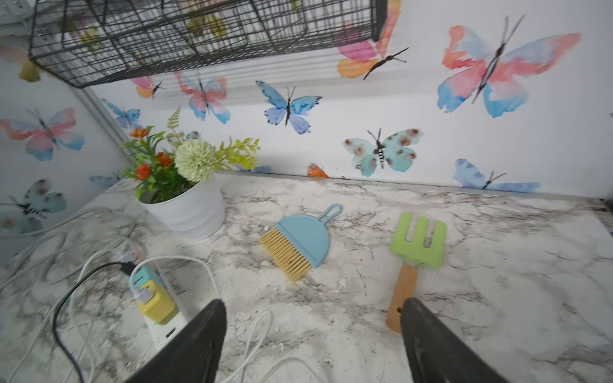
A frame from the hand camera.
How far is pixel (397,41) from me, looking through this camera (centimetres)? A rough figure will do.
33cm.
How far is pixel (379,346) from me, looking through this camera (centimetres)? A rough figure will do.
25cm.
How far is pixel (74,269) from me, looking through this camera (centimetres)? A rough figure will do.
44cm.
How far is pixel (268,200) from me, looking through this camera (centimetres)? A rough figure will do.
49cm.
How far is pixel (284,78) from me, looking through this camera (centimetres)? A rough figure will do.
42cm.
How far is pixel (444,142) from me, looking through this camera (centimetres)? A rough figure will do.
39cm.
